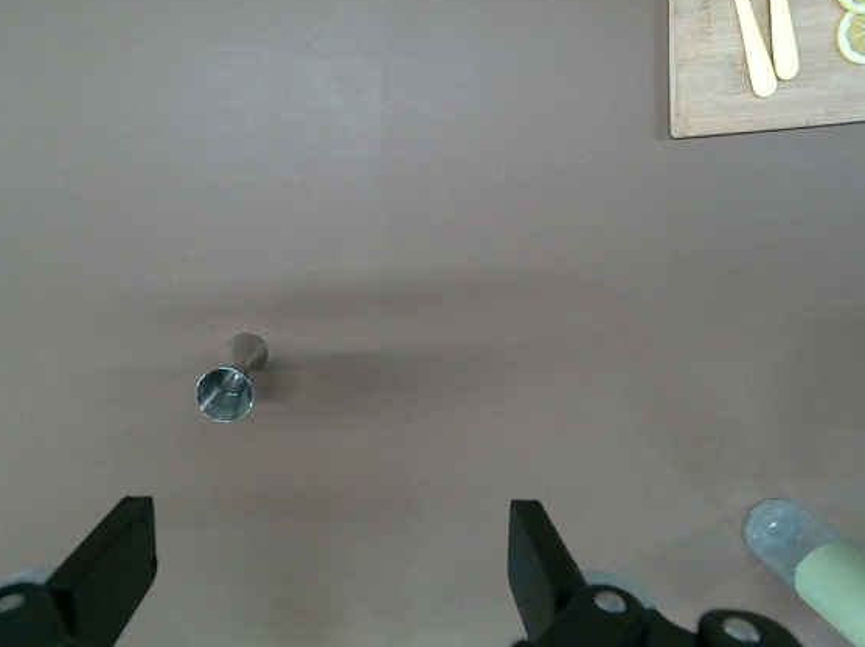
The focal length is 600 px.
the jigger left-right relation to gripper ... left
remaining gripper advance to the jigger (cm) ... 34.4
